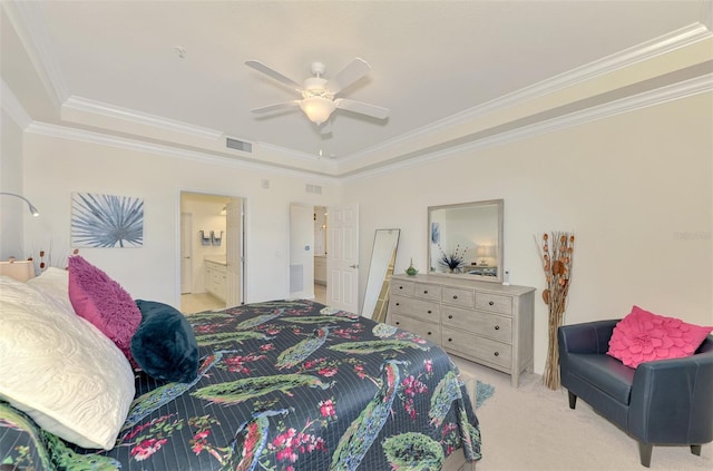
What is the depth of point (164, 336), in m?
1.271
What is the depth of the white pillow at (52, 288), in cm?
153.6
